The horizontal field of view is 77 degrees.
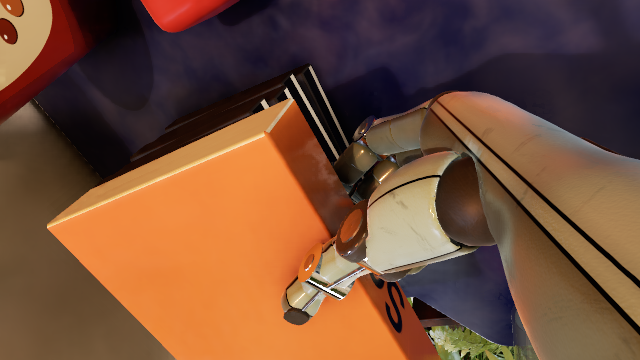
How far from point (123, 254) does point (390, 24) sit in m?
0.223

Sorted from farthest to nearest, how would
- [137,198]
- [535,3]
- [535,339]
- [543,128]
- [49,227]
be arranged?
1. [535,3]
2. [49,227]
3. [137,198]
4. [543,128]
5. [535,339]

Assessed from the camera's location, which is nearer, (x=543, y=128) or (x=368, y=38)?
(x=543, y=128)

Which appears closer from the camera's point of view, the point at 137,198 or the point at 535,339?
the point at 535,339

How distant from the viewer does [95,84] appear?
1.262 ft

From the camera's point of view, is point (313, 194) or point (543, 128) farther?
point (313, 194)

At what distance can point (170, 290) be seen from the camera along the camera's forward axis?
21.8 cm

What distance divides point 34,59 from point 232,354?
225 mm

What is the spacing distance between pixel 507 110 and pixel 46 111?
467mm

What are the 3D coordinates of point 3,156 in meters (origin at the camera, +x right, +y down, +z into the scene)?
(-0.315, -0.023, 0.398)

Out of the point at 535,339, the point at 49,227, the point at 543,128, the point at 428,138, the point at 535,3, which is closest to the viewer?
the point at 535,339

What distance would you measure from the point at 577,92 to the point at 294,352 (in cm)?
24.8

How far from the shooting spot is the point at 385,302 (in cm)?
19.9

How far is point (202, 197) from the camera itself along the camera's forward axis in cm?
17.5

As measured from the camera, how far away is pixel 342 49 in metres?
0.298

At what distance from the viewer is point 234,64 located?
331 millimetres

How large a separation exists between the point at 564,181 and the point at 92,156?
0.476m

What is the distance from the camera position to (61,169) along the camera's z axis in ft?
1.452

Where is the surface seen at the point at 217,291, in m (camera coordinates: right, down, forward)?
(-0.054, 0.058, 0.209)

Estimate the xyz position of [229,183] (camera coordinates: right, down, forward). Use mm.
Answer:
(-38, 1, 166)

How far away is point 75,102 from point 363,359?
1.232 feet

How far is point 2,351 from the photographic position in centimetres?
35.8

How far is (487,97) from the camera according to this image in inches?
5.10
